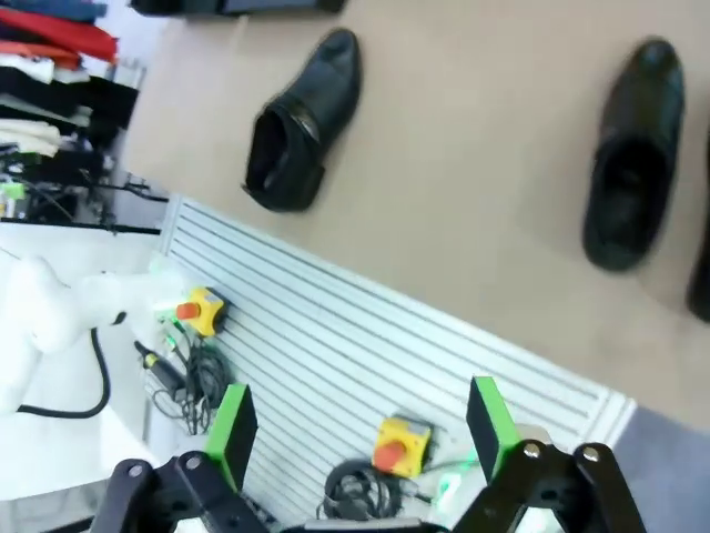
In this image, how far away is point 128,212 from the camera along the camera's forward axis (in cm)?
256.3

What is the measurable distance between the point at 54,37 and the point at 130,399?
1.539 meters

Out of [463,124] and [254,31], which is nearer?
[463,124]

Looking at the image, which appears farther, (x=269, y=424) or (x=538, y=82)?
(x=269, y=424)

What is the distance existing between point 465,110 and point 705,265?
317mm

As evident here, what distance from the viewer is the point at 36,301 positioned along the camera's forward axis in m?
0.565

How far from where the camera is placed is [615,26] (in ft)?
1.114

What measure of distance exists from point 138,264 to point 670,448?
183.4 cm

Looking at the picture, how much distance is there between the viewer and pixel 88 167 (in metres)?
2.503

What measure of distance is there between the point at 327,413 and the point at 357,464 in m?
0.111

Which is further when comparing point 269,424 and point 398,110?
point 269,424

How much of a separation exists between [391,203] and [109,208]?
3.019 m

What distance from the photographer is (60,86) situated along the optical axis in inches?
52.25

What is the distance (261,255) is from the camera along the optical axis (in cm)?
78.0

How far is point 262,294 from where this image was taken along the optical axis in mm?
779

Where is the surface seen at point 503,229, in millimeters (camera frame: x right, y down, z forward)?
(161, -48, 424)

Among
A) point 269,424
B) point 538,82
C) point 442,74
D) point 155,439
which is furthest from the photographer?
point 155,439

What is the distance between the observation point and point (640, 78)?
0.297 meters

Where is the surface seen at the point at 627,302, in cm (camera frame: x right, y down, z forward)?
(28.3, 3.1, 35.6)

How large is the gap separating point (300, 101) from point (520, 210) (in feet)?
0.958

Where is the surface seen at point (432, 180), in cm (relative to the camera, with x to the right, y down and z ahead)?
(8.8, -10.9, 46.3)

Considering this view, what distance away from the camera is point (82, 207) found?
2.905m

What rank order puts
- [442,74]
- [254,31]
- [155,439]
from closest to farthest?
[442,74], [254,31], [155,439]
